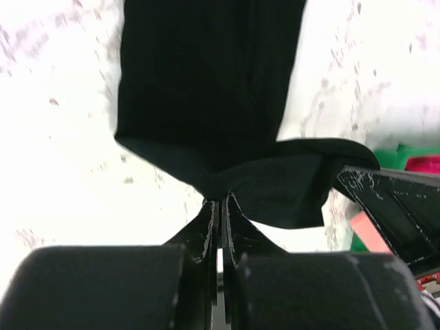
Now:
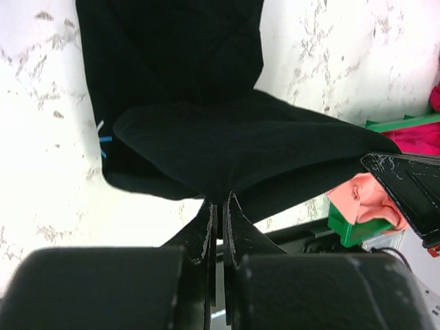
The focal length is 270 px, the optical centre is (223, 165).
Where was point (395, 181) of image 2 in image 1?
moved
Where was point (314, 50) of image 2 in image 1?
[344, 60]
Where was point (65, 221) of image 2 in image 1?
[49, 224]
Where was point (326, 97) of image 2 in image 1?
[355, 114]
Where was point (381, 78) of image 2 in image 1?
[415, 99]
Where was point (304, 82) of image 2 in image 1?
[331, 95]
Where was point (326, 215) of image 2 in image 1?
[348, 248]
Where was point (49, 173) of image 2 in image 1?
[37, 167]
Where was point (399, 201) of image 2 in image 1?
moved
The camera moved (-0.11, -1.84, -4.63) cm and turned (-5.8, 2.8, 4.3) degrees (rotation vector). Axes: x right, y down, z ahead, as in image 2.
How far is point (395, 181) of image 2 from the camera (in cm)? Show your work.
In image 1: it moved, so can't triangulate
Estimated depth ≈ 22.9 cm
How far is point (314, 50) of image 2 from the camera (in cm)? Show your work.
In image 1: (344, 60)
Lens distortion: small
Without the rotation = (344, 60) rotated by (5.8, -2.8, -4.3) degrees = (324, 21)
Shift in y = 21 - 50 = -29 px
Pixels from centre = 21 - 165 = -144 px
Depth = (focal length * move down - pixels from centre * move ahead) / shift = (270 * (-1.84) - (-144) * (-4.63)) / (-29) = (-496.8 - 666.72) / (-29) = -1163.52 / (-29) = 40.1 cm
